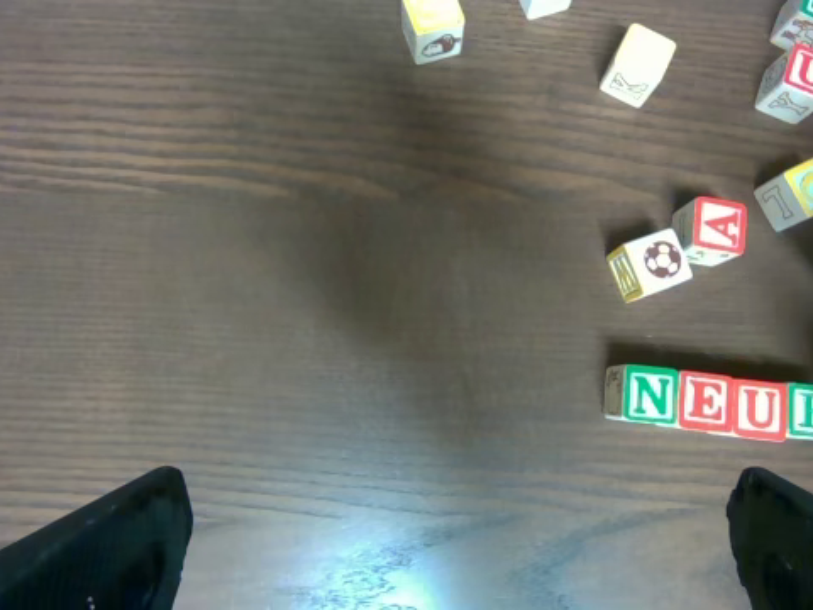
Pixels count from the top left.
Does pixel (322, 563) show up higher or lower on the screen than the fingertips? lower
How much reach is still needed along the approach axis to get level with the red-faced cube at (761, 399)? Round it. around 17 cm
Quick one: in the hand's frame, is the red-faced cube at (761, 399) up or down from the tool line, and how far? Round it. down by 10 cm
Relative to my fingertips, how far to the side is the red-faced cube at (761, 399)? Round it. right by 16 cm
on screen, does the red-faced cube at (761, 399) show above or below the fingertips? above
